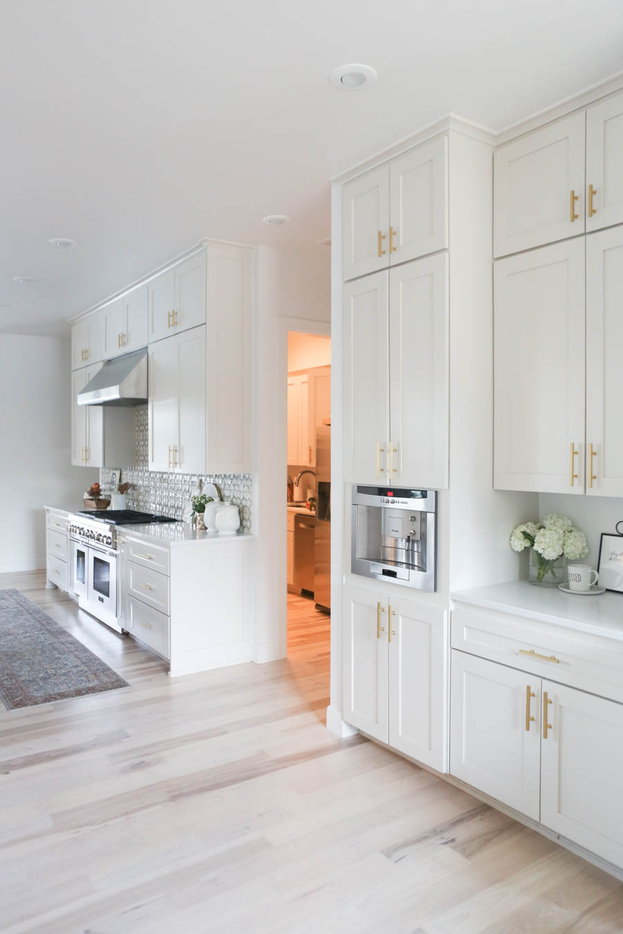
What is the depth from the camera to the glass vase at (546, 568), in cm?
284.0
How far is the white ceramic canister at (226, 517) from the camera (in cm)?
450.0
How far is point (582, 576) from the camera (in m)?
2.676
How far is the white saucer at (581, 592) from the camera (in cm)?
267.9
